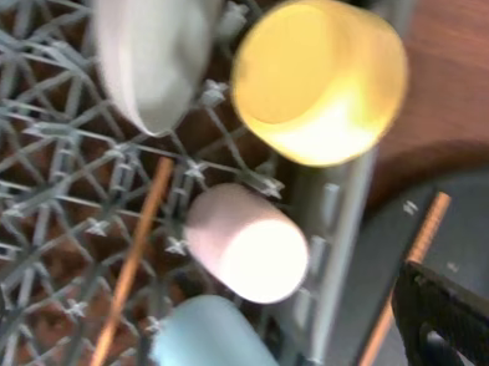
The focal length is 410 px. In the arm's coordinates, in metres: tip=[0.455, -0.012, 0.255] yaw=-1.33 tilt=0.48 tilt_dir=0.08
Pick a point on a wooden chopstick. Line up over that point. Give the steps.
Wooden chopstick: pixel (166, 164)
Spot straight below the gripper: (175, 186)
Offset right in the picture ~ -0.008 m
Offset up in the picture ~ 0.018 m
Picture right, in the arm's axes = (cos(yaw), sin(yaw)) = (cos(-1.33), sin(-1.33)) = (0.238, -0.971)
Picture up, in the arm's axes = (-sin(yaw), cos(yaw)) = (0.971, 0.238)
Move = offset right * picture right + offset up * picture up = -0.008 * (0.238, -0.971) + 0.018 * (0.971, 0.238) = (0.016, 0.012) m
Goal = tip + move = (0.455, -0.012) + (0.016, 0.012) = (0.471, 0.000) m
Length of the move = sqrt(0.016**2 + 0.012**2) = 0.02000 m
Lined up to begin with (within 0.02 m)? 0.02000 >= 0.02, so no
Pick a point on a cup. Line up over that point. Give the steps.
Cup: pixel (245, 240)
Spot straight below the gripper: (175, 186)
Offset right in the picture ~ 0.042 m
Offset up in the picture ~ -0.026 m
Picture right, in the arm's axes = (cos(yaw), sin(yaw)) = (cos(-1.33), sin(-1.33)) = (0.238, -0.971)
Picture up, in the arm's axes = (-sin(yaw), cos(yaw)) = (0.971, 0.238)
Move = offset right * picture right + offset up * picture up = 0.042 * (0.238, -0.971) + (-0.026) * (0.971, 0.238) = (-0.015, -0.047) m
Goal = tip + move = (0.455, -0.012) + (-0.015, -0.047) = (0.440, -0.059) m
Length of the move = sqrt((-0.015)**2 + (-0.047)**2) = 0.049 m
Lined up to begin with (within 0.02 m)? 0.049 >= 0.02, so no
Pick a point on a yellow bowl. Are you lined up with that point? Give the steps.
Yellow bowl: pixel (320, 62)
Spot straight below the gripper: (175, 186)
Offset right in the picture ~ 0.085 m
Offset up in the picture ~ 0.085 m
Picture right, in the arm's axes = (cos(yaw), sin(yaw)) = (cos(-1.33), sin(-1.33)) = (0.238, -0.971)
Picture up, in the arm's axes = (-sin(yaw), cos(yaw)) = (0.971, 0.238)
Move = offset right * picture right + offset up * picture up = 0.085 * (0.238, -0.971) + 0.085 * (0.971, 0.238) = (0.103, -0.062) m
Goal = tip + move = (0.455, -0.012) + (0.103, -0.062) = (0.558, -0.074) m
Length of the move = sqrt(0.103**2 + (-0.062)**2) = 0.120 m
Lined up (within 0.02 m)? 0.120 >= 0.02, so no
